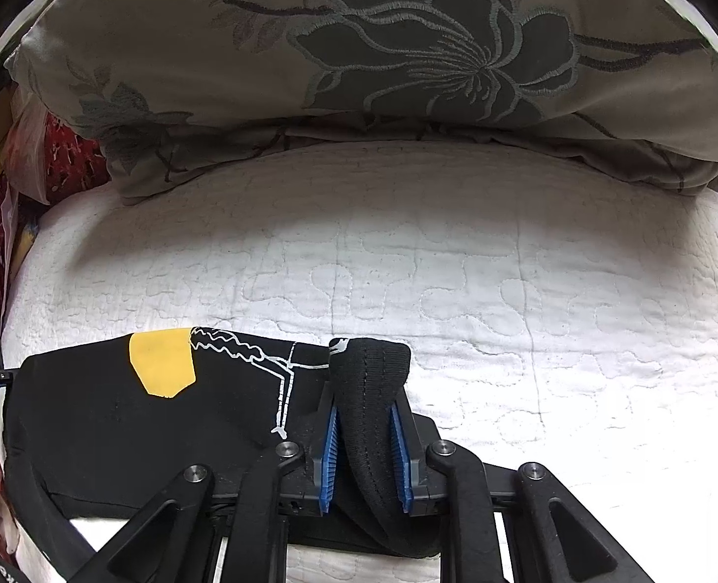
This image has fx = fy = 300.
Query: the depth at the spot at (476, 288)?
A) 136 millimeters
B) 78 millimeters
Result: A) 136 millimeters
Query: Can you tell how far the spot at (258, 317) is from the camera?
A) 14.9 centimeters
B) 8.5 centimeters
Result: A) 14.9 centimeters
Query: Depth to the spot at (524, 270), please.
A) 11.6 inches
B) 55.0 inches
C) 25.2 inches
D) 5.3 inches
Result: D) 5.3 inches
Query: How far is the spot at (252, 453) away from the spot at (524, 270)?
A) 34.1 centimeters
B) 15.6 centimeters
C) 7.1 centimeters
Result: B) 15.6 centimeters
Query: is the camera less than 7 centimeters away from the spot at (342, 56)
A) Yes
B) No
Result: B) No
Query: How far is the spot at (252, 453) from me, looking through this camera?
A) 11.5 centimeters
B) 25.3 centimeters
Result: A) 11.5 centimeters
